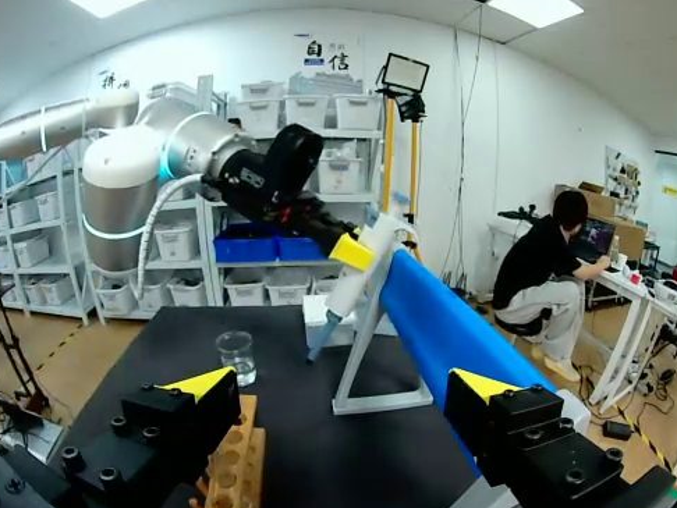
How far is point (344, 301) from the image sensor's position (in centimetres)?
31.5

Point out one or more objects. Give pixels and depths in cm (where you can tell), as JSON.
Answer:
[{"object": "beaker", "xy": [236, 356]}, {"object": "rack", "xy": [227, 494], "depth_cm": 19.4}, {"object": "pipette", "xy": [360, 274], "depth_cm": 30.2}]

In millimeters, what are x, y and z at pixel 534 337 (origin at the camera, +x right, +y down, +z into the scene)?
(1135, 471, 1379)

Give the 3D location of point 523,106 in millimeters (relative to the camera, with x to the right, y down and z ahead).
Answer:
(1849, -1529, 2275)

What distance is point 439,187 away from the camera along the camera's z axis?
242.7 centimetres

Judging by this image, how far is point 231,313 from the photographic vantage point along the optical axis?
73.7 centimetres

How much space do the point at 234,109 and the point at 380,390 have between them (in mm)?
2330

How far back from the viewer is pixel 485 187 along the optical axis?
8.136 ft

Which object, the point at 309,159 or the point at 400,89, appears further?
the point at 400,89

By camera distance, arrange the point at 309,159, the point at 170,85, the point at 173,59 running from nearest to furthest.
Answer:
the point at 309,159 → the point at 170,85 → the point at 173,59

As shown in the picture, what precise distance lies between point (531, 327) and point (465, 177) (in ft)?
5.129

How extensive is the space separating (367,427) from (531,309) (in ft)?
4.316

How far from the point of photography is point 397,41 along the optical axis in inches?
79.93

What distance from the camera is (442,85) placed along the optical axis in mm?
2173

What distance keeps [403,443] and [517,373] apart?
30.8 centimetres

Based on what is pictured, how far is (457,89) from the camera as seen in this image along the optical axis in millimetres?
2192

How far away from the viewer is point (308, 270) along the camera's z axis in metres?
2.284
